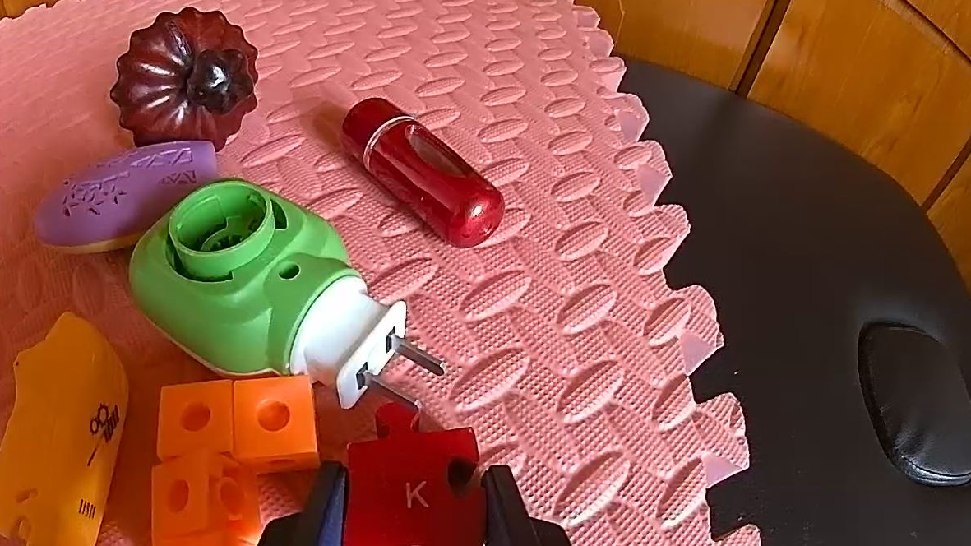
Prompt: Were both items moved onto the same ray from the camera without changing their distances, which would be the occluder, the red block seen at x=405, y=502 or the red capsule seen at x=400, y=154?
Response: The red block.

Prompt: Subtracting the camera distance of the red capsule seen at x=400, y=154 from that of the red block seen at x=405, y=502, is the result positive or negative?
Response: Negative.

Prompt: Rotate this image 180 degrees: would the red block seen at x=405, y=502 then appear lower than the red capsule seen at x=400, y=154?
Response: No.

